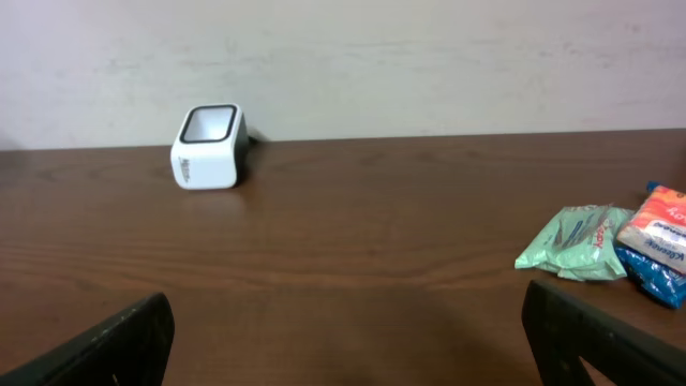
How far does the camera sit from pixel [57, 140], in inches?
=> 24.8 in
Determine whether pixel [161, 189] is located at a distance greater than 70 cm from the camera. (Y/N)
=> N
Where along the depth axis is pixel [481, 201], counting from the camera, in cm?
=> 43.1 cm
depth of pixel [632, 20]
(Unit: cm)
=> 49.8 cm
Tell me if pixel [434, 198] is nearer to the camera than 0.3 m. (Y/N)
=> N
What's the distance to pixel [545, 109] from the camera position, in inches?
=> 22.3 in
